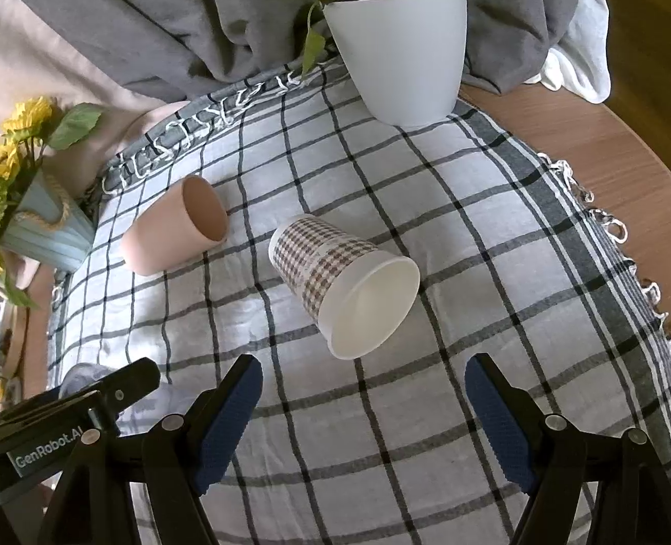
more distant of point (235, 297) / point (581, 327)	point (235, 297)
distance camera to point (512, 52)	26.2 centimeters
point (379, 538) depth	15.1 centimeters
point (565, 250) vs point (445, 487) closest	point (445, 487)
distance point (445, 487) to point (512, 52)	43.4 centimeters
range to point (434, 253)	23.2 centimeters
